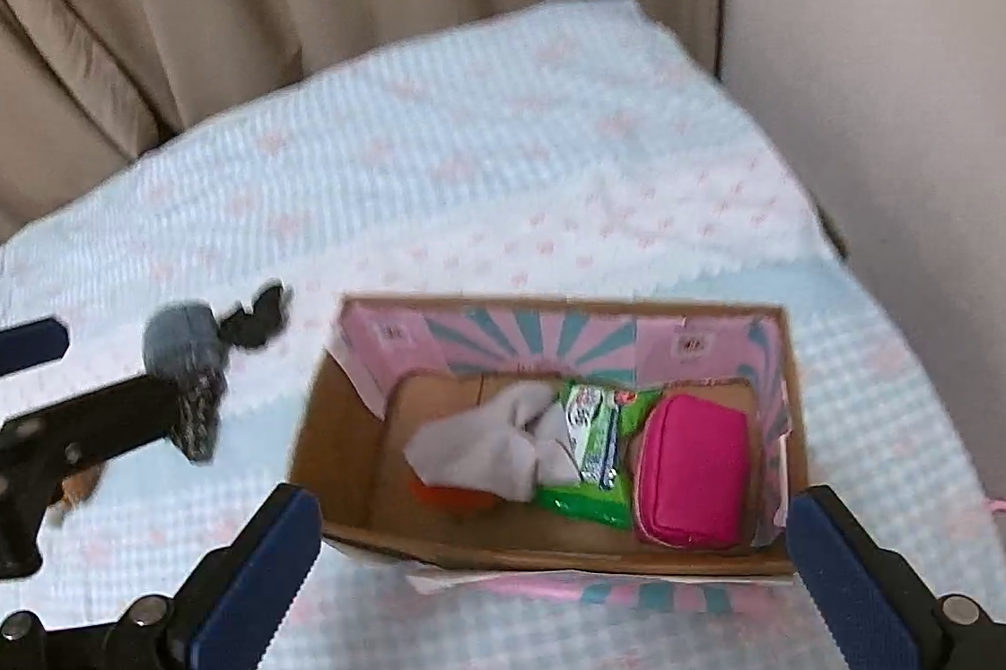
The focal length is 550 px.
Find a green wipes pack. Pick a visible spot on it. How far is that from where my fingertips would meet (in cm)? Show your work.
Where the fingertips would meet: at (556, 482), depth ≈ 12.9 cm
Green wipes pack: at (601, 415), depth ≈ 39.4 cm
Ahead = object depth − fingertip depth = 39.4 − 12.9 = 26.5 cm
Right of the fingertips ≈ 3.5 cm
Down from the fingertips ≈ 2.5 cm
Total distance = √(ahead² + right² + down²) = √(26.5² + 3.5² + 2.5²) = 26.8 cm
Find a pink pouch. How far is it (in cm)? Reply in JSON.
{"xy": [691, 480], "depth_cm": 34.8}
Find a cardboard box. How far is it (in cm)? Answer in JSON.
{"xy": [406, 362], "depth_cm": 44.8}
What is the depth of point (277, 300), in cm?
52.4
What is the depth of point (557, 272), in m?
0.514
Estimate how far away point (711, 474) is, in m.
0.350
